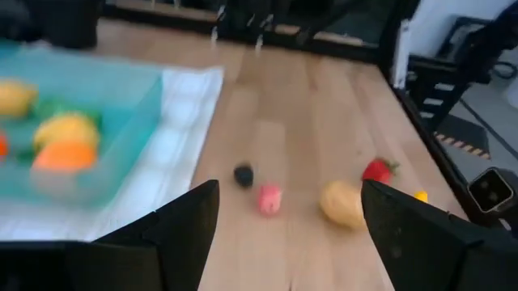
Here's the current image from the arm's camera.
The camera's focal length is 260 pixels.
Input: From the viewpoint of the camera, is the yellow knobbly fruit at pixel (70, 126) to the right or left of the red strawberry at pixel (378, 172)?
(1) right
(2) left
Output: 2
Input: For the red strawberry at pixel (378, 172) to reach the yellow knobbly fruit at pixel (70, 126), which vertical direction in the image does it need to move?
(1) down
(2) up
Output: 2
